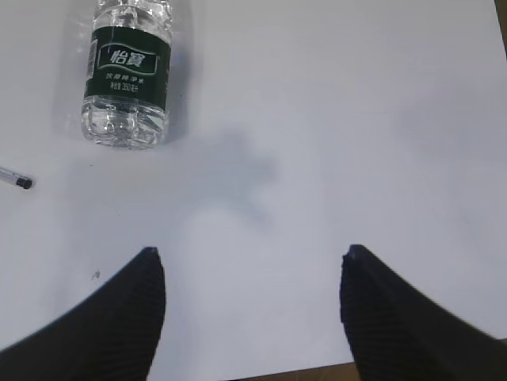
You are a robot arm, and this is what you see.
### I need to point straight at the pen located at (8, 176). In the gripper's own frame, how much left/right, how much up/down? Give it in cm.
It's 20.1 centimetres to the left and 6.4 centimetres down in the gripper's frame.

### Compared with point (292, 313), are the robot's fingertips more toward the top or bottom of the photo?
The robot's fingertips are nearer the top of the photo than point (292, 313).

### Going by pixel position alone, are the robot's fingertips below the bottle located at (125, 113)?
Yes.

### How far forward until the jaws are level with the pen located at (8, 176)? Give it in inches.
Something like 8.1 inches.

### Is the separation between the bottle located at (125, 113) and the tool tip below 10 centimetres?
No

